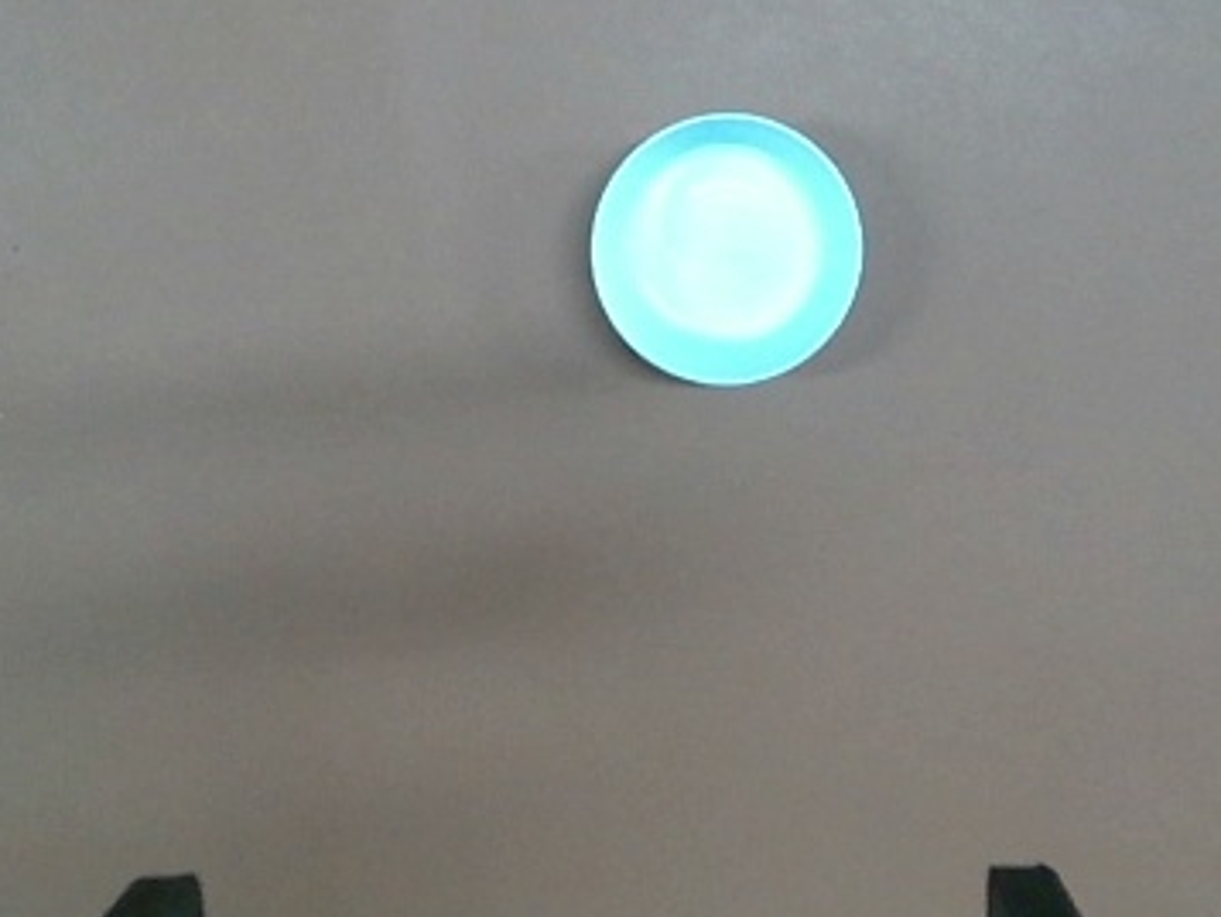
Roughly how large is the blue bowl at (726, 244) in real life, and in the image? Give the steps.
Actual size ≈ 12.3 cm
Edge pixels: (589, 249), (863, 249)
Apparent size = 863 − 589 = 274 px
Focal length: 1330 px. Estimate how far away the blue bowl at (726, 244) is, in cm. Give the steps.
Distance from the camera = focal length × actual size / apparent size = 1330 × 12.3 / 274 = 59.7 cm
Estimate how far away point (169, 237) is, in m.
0.627
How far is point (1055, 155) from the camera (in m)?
0.615
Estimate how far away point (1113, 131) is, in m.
0.613
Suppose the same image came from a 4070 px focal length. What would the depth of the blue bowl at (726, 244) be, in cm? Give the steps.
Distance from the camera = focal length × actual size / apparent size = 4070 × 12.3 / 274 = 182.7 cm
